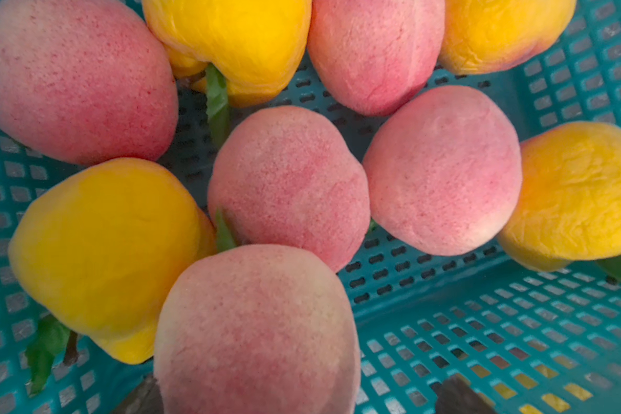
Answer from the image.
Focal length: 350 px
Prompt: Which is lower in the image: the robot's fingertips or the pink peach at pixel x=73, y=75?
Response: In the image, the robot's fingertips appear lower than the pink peach at pixel x=73, y=75.

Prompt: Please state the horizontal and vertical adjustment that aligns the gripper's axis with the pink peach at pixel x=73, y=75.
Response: Adjust 8.1 centimeters left and 6.7 centimeters up.

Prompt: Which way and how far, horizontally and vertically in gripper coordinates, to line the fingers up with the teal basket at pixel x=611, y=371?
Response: Shift 12.4 centimeters right and 3.3 centimeters down.

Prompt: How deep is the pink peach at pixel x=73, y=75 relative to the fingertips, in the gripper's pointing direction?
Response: 6.8 centimeters ahead.

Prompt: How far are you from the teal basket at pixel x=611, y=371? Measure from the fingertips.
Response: Around 13.2 centimeters to the teal basket.

